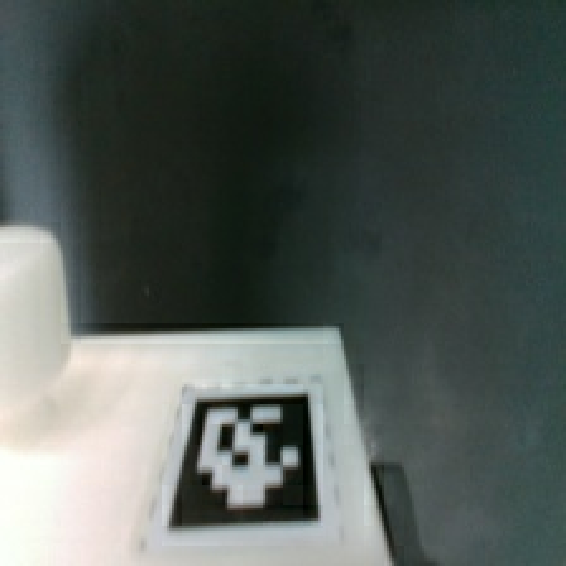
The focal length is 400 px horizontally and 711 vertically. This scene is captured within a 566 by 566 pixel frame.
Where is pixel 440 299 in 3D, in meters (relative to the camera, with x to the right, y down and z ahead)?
(0.053, 0.004, 0.137)

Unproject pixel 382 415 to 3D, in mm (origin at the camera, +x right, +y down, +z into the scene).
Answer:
(35, 28, 145)

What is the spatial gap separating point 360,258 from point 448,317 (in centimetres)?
3.4

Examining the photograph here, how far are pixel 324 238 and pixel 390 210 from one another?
0.02 m

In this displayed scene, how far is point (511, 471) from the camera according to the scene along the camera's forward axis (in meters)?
0.15

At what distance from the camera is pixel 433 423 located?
14.6cm

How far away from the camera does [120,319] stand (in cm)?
13.5

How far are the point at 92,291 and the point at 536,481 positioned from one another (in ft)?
0.54

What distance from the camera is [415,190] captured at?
13.0cm

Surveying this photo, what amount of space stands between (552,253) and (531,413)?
34 millimetres

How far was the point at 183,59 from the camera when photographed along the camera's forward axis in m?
0.12

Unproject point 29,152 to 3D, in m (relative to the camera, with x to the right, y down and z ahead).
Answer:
(-0.080, -0.022, 0.124)

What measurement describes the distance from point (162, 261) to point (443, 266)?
3.70 inches

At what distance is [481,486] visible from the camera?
0.15 meters

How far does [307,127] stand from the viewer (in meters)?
0.13

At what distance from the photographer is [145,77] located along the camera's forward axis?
4.79 inches

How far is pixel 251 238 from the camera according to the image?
131 millimetres

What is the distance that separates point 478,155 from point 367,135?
3.6cm
